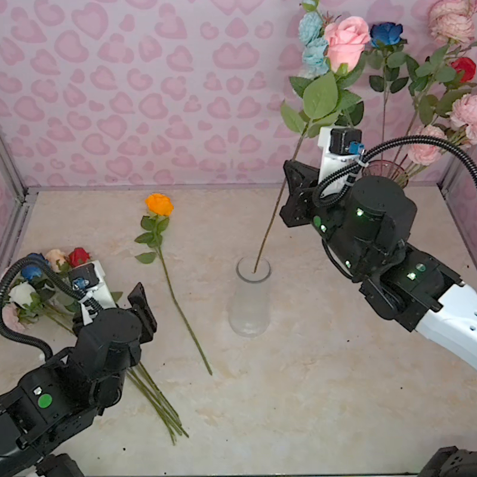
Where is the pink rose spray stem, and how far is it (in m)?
(452, 19), 0.832 m
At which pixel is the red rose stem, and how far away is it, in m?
(465, 69), 0.907 m
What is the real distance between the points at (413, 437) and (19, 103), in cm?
110.2
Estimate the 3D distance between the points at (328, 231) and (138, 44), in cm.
63.4
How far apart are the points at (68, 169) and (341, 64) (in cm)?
87.9
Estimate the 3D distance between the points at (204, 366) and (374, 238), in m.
0.525
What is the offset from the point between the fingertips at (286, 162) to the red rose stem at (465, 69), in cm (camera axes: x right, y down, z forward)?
40.3, -22.1, 22.9
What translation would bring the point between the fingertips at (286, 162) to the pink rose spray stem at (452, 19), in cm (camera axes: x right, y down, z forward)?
33.4, -28.7, 15.4
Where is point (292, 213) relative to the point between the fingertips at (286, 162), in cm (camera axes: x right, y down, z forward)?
-0.6, 7.9, -7.7
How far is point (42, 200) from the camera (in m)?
1.210
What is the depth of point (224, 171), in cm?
123.8
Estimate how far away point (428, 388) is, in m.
0.879
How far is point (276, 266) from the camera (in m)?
1.076
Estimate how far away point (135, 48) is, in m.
0.971
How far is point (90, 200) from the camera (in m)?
1.200
